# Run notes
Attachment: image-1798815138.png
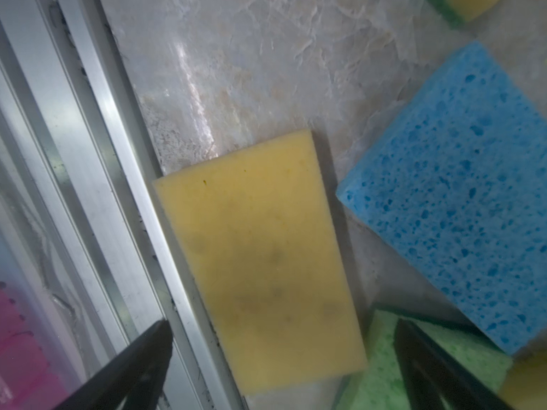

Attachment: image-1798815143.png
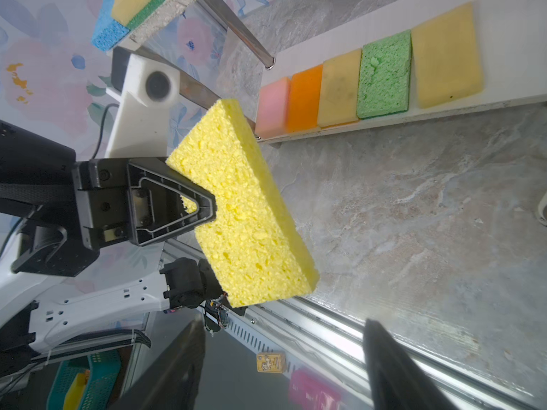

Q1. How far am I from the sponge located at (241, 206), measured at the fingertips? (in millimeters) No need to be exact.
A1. 78

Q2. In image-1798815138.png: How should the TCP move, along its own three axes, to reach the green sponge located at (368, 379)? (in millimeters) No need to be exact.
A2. right: 45, then down: 53, then forward: 13

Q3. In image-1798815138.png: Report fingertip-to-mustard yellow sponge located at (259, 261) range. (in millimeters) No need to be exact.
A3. 33

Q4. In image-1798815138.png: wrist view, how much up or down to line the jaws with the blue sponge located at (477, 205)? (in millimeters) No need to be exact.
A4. up: 36

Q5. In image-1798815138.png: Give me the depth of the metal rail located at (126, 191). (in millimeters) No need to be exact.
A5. 126

